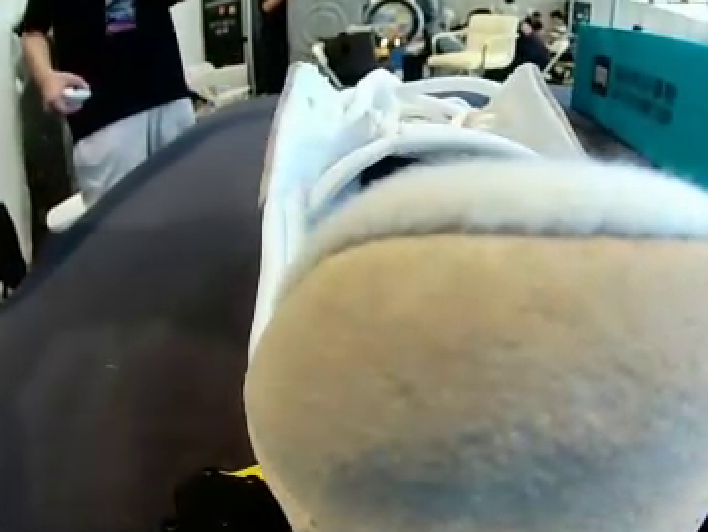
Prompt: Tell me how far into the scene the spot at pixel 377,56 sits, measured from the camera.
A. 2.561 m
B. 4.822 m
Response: A

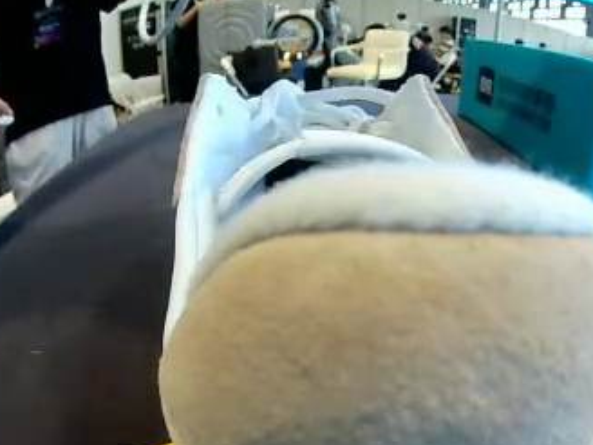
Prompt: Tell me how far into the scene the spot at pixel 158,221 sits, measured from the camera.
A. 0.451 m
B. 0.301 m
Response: B

